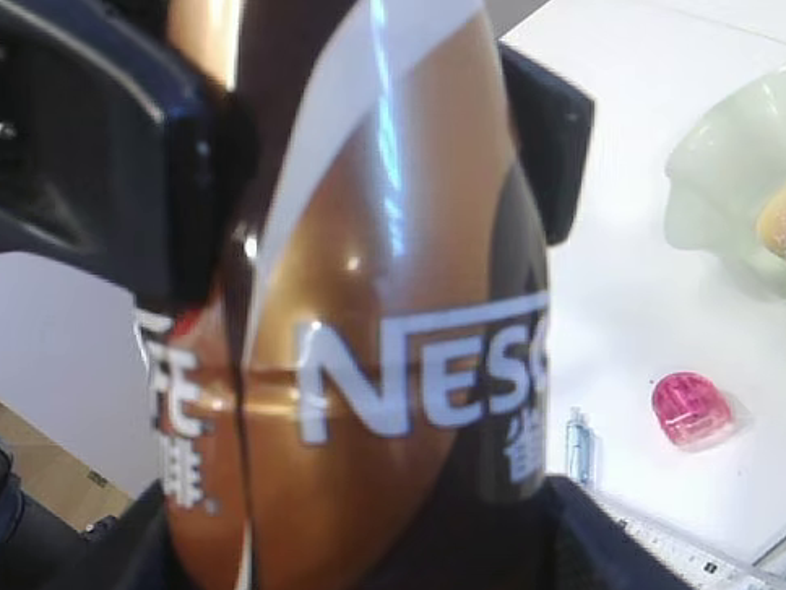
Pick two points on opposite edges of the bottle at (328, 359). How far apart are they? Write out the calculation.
Physical size ≈ 4.7 cm
Edge pixels: (152, 362), (543, 357)
Apparent size = sqrt((543 - 152)^2 + (362 - 357)^2) = 391 px
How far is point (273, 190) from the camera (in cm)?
8.4
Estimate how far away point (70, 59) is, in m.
0.091
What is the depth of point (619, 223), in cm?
60.5
